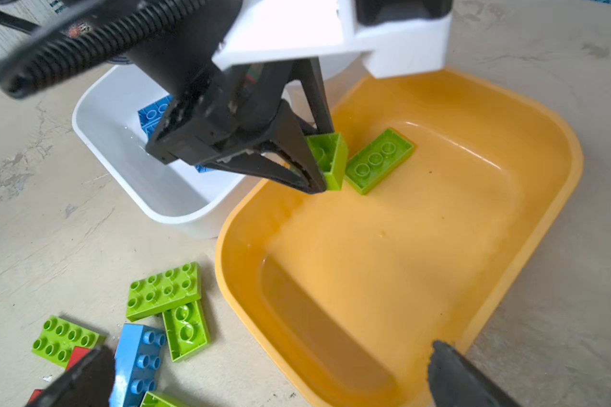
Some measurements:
If someone viewed this photo upside down, would the blue brick at (144,340) look higher than the green brick at (377,160) to them? Answer: yes
Suppose the frame were flipped horizontally; would the blue brick at (144,340) then be rightward of the green brick at (377,160)? Answer: yes
Horizontally speaking, is the blue brick at (144,340) between the green brick at (377,160) and the left edge of the image? Answer: yes
If the photo were flipped upside down, which of the green brick at (377,160) or the blue brick at (144,340) would end up nearer the top edge? Answer: the blue brick
